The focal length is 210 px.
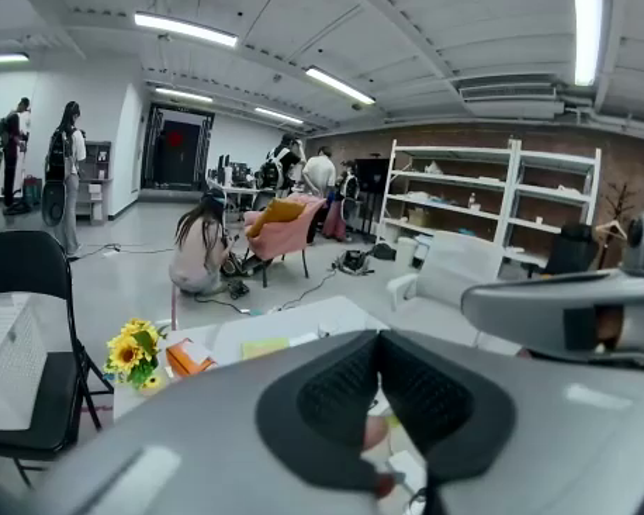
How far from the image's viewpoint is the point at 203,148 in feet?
17.96

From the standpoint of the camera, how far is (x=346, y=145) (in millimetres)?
5028

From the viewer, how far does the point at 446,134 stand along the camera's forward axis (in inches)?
112.14

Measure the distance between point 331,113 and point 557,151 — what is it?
489.1 cm

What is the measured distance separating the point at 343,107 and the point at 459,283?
4.69 meters

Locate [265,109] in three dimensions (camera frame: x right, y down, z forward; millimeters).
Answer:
(-1496, -3370, 4304)

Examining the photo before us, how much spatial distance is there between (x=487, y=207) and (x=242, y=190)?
151.23 inches

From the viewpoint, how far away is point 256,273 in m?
2.30

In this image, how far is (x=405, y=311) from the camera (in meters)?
1.12

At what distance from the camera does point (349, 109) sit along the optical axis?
4143 millimetres

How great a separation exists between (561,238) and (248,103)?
20.671ft

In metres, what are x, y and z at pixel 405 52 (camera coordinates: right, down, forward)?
(0.895, -2.526, 1.746)

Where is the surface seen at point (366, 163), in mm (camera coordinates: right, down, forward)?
(838, -1874, 3907)

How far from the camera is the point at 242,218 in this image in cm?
452.6

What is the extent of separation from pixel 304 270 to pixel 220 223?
3.710 feet

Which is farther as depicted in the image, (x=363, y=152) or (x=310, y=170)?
(x=363, y=152)

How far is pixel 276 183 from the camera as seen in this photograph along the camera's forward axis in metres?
2.68

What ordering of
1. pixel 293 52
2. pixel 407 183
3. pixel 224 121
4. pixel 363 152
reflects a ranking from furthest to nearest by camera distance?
1. pixel 224 121
2. pixel 363 152
3. pixel 407 183
4. pixel 293 52

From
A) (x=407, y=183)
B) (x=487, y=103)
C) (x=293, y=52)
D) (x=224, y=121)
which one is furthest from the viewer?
(x=224, y=121)

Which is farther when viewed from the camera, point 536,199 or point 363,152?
point 363,152

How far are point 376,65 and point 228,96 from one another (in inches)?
132.76

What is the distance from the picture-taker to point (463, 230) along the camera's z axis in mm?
2591

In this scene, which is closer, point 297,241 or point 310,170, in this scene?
point 297,241
